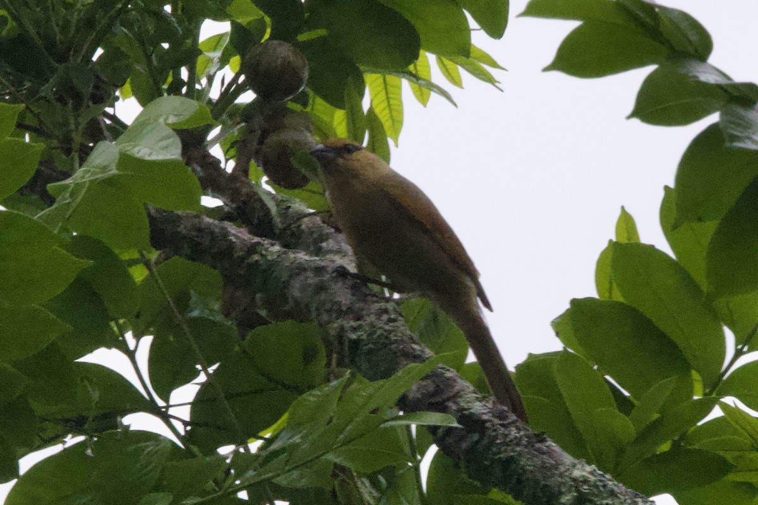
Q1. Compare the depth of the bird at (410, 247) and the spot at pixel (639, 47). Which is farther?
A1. For the bird at (410, 247) versus the spot at pixel (639, 47), the deeper object is the bird at (410, 247).

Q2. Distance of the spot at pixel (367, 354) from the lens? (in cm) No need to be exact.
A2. Relative to the camera, the spot at pixel (367, 354) sits at a depth of 62 cm.

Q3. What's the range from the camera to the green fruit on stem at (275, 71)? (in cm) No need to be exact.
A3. Looking through the camera, the green fruit on stem at (275, 71) is about 68 cm away.

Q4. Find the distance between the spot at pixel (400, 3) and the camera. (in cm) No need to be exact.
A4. The camera sees the spot at pixel (400, 3) at a depth of 68 cm.

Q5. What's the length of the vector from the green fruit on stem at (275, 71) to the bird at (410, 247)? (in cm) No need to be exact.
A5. The green fruit on stem at (275, 71) and the bird at (410, 247) sit about 27 cm from each other.

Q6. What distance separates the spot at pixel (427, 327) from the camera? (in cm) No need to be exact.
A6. Along the camera's viewing axis, the spot at pixel (427, 327) is 70 cm out.

